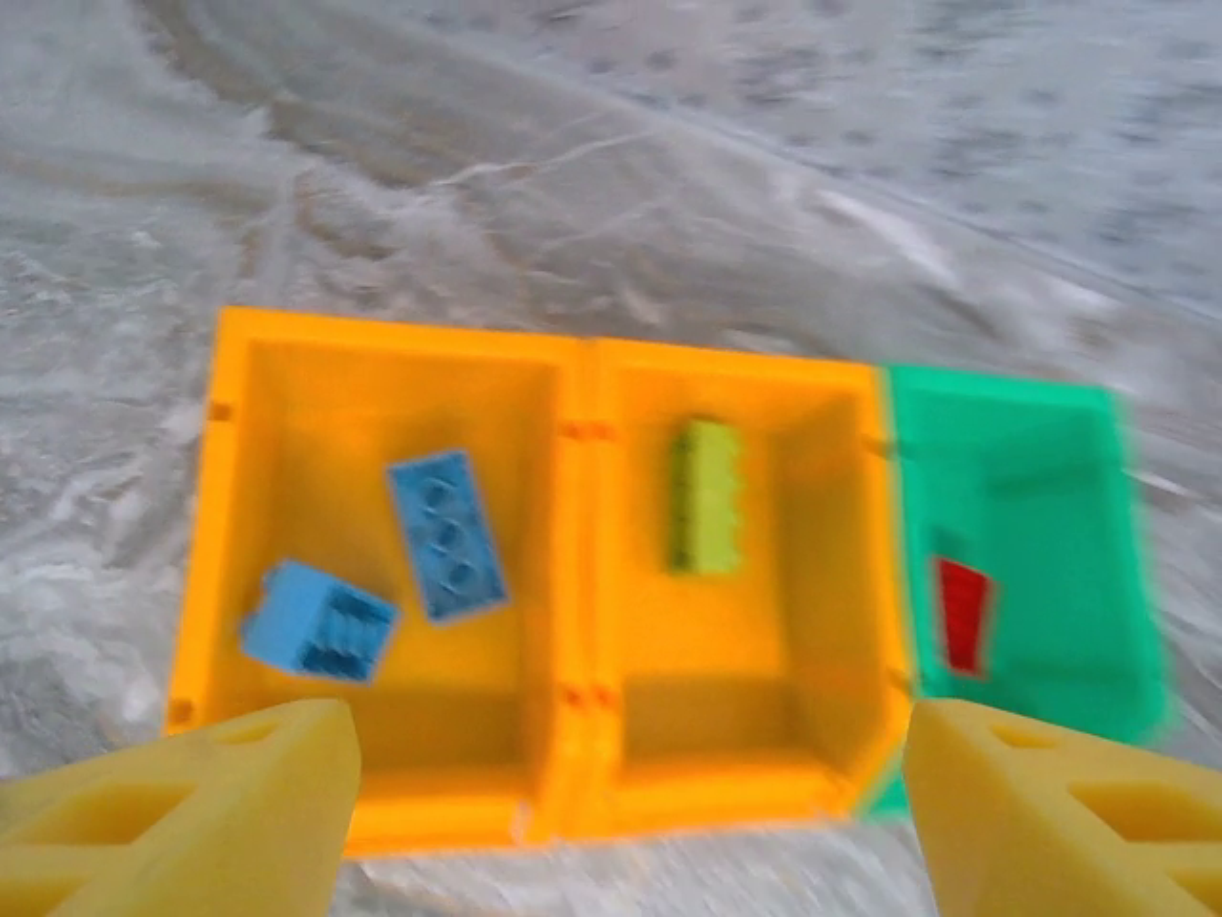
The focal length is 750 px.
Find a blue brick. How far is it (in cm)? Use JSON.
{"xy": [461, 577], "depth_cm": 29.3}
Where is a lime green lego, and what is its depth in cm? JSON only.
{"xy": [707, 449], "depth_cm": 31.8}
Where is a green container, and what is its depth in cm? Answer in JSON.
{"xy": [1016, 488], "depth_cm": 36.9}
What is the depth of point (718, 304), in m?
0.376
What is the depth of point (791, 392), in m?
0.300
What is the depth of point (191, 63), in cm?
33.0
